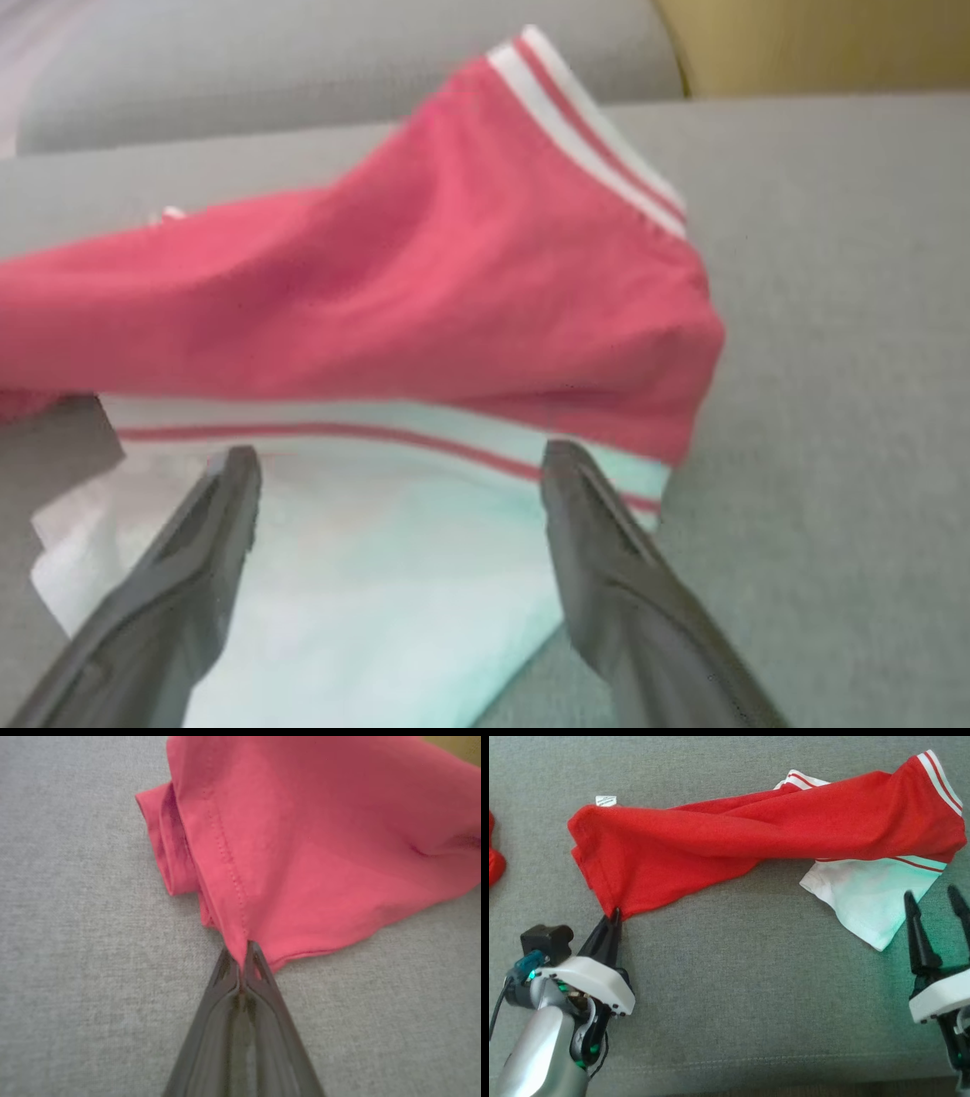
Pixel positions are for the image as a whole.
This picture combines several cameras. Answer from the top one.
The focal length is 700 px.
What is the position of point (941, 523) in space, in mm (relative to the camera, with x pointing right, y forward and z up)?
(111, 182, -39)

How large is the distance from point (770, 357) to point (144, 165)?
31.0 centimetres

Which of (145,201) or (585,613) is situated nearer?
(585,613)

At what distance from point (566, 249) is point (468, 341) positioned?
33 millimetres

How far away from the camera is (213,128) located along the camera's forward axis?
53.3 centimetres

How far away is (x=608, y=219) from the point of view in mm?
173

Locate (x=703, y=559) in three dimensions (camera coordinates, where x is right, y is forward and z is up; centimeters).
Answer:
(5.2, 17.4, -4.8)

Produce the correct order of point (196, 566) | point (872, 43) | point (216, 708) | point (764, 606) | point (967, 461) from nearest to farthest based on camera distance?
1. point (196, 566)
2. point (216, 708)
3. point (764, 606)
4. point (967, 461)
5. point (872, 43)

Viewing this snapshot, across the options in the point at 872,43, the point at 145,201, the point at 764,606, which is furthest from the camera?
the point at 872,43

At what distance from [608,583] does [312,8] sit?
1.987 feet

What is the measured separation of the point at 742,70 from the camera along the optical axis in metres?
0.53

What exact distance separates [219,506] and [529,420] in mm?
94

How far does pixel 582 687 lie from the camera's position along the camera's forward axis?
0.501 ft

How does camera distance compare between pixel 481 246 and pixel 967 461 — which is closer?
pixel 481 246

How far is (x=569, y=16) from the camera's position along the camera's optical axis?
22.31 inches

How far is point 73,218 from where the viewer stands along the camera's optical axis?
1.013 ft

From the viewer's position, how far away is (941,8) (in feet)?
1.50

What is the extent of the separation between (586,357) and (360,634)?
0.268 feet

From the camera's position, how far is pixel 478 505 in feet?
0.59

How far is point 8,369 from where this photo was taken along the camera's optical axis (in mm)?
161

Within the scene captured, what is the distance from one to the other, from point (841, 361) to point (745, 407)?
0.04 m

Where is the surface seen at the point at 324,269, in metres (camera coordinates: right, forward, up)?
(-0.038, 0.163, 0.022)

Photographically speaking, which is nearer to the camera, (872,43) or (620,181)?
(620,181)
